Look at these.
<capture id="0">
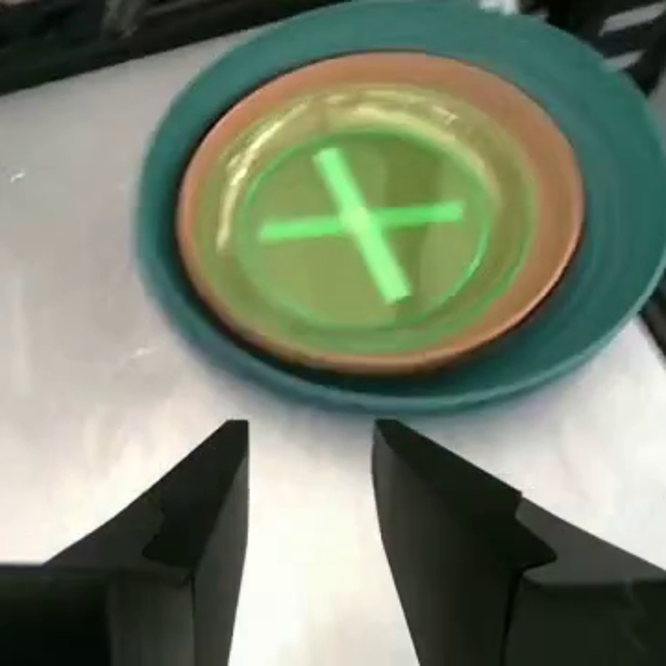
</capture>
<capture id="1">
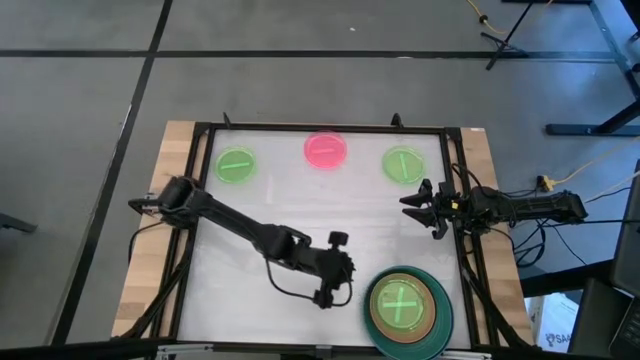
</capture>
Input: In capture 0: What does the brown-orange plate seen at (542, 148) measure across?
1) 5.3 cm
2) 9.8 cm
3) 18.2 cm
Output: 3)
